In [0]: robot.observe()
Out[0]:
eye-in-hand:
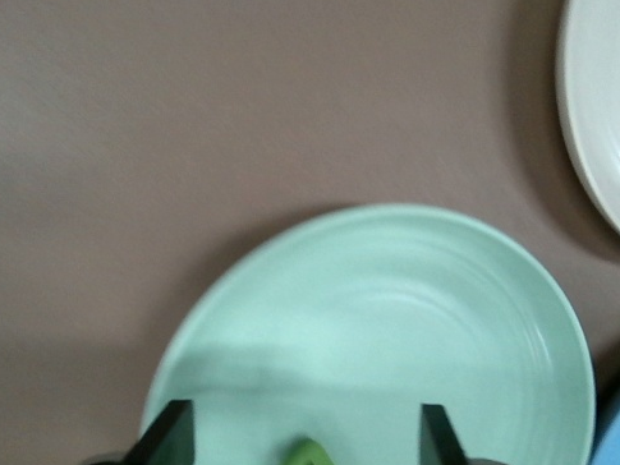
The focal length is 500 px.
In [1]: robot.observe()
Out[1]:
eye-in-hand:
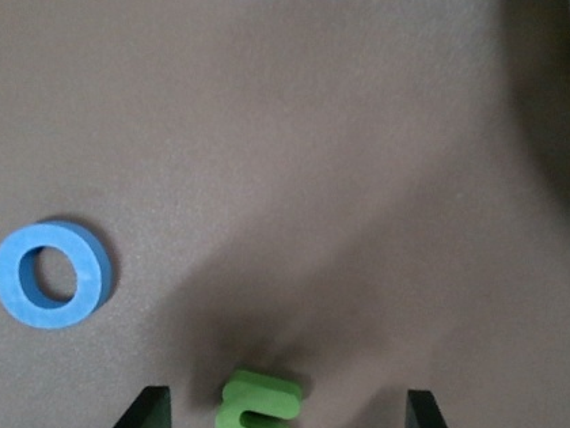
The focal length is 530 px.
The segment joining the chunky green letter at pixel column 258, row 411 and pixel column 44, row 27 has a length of 13.0 centimetres.
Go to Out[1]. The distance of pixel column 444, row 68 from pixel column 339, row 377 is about 10.0 centimetres.
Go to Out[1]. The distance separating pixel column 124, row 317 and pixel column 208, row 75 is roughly 7.9 centimetres.
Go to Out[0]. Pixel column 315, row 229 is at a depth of 19.4 centimetres.
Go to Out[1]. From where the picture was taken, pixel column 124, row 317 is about 16.8 centimetres away.
